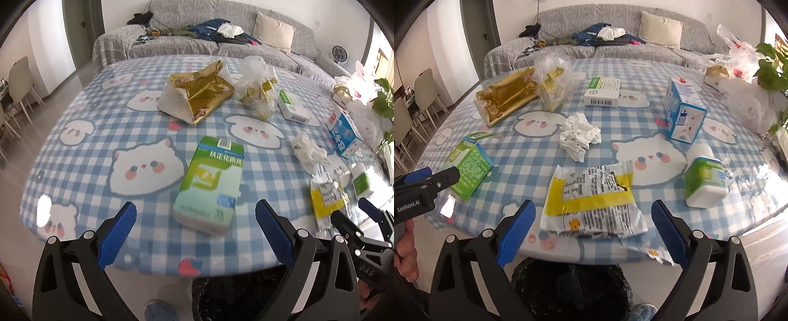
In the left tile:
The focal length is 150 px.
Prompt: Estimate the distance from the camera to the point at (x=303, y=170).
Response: 19.4 cm

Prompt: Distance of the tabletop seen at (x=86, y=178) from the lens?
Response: 17.5 cm

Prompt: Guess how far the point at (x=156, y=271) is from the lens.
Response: 12.2 cm

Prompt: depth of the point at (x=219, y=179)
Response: 12.9 cm

